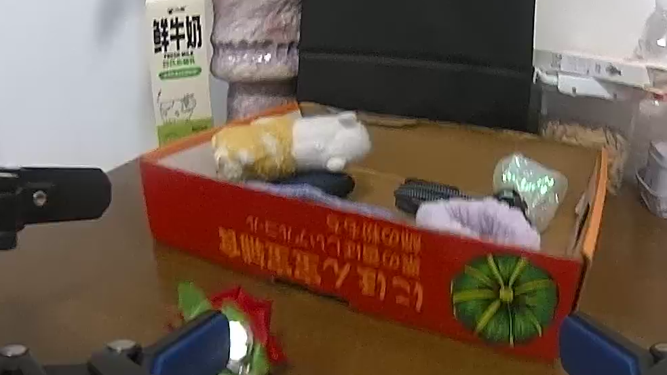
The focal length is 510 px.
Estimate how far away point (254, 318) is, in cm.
24.5
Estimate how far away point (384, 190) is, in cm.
50.3
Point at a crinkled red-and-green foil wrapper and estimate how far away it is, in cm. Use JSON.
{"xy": [243, 308], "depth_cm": 24.4}
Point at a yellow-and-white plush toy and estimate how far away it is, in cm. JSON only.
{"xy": [269, 149], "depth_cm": 40.2}
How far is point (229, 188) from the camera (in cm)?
31.8
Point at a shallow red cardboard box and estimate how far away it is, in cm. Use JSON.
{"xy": [393, 268], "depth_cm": 28.6}
